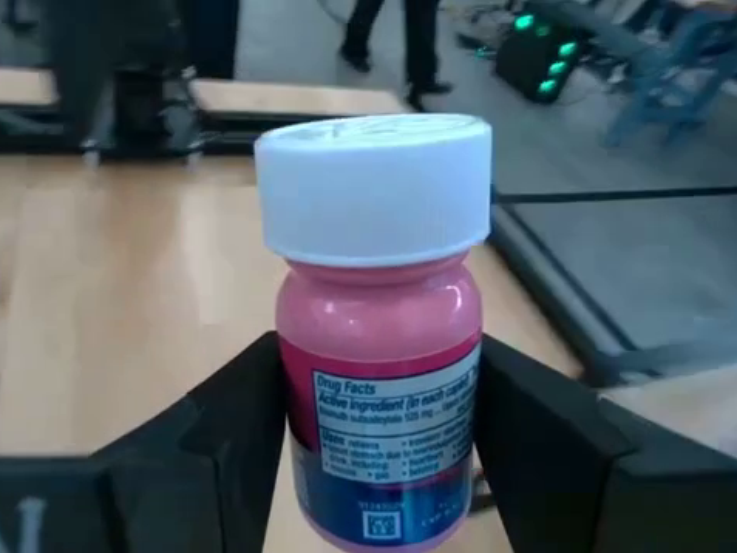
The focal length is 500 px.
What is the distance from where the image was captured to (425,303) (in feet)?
0.264

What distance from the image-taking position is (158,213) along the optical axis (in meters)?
0.474

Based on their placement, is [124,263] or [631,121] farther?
[631,121]

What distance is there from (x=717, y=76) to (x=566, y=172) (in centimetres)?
126.3

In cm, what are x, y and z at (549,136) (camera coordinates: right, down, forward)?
(105.6, -82.5, 305.2)

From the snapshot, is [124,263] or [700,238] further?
[700,238]

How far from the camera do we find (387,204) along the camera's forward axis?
71mm

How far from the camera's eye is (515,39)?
3.431 meters

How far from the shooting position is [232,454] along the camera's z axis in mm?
64

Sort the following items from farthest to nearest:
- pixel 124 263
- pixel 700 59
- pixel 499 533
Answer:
pixel 700 59
pixel 124 263
pixel 499 533

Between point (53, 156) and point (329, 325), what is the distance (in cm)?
53.7

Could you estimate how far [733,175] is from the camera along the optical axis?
3328 mm

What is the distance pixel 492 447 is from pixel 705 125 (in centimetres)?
467.3

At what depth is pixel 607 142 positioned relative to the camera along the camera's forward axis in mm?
3218

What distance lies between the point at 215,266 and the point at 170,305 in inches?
2.40

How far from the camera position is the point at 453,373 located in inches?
3.34

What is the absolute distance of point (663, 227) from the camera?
260.2cm

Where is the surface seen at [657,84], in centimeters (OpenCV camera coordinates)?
(165.7, -111.1, 303.1)

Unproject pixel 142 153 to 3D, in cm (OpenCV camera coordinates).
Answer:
(-24.2, -13.2, 51.4)

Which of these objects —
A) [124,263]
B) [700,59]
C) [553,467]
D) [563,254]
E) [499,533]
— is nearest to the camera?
[553,467]

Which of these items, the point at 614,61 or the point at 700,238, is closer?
the point at 700,238

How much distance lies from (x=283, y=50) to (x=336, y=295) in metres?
3.273

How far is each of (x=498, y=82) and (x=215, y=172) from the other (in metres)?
3.375
